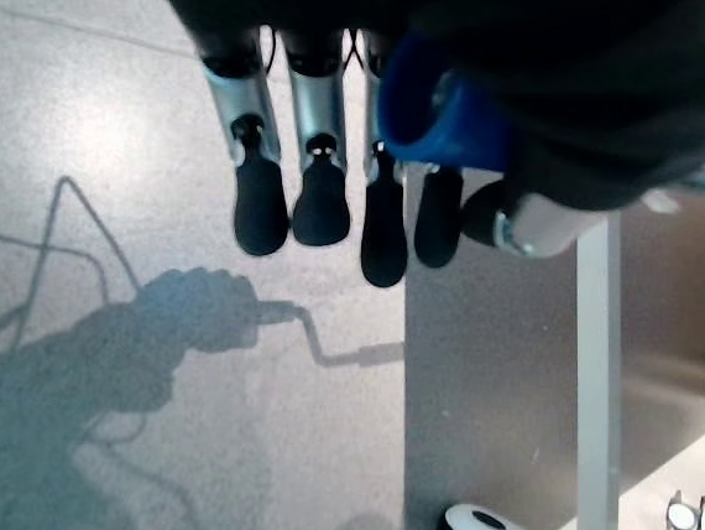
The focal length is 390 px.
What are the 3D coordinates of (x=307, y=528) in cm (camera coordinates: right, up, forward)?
(-5.0, -28.8, 41.3)

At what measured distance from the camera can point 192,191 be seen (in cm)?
36.7

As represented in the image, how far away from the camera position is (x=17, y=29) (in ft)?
0.998

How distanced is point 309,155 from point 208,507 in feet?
1.242

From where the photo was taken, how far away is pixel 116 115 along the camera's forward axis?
339 millimetres

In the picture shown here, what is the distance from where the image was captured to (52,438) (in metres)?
0.309

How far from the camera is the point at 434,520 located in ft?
1.628

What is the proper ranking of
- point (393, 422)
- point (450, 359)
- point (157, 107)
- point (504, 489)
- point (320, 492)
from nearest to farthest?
point (157, 107), point (320, 492), point (393, 422), point (450, 359), point (504, 489)

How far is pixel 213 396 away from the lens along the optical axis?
1.219 feet

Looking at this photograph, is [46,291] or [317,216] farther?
[46,291]

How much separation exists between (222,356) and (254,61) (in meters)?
0.319

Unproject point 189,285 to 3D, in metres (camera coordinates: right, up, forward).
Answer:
(-0.149, -0.019, 0.364)

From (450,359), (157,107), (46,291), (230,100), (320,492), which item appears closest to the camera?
(230,100)

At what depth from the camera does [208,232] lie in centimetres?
37.4

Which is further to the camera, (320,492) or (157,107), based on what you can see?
(320,492)

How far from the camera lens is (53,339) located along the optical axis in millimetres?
312

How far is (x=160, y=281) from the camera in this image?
35.2cm

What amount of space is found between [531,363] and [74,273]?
0.607 metres

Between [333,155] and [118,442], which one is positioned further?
[118,442]

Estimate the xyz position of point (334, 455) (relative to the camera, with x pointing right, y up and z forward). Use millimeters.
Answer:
(-21, -216, 432)

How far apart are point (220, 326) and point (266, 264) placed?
0.246 ft

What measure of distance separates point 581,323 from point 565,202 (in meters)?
0.385

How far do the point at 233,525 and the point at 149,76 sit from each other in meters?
0.423
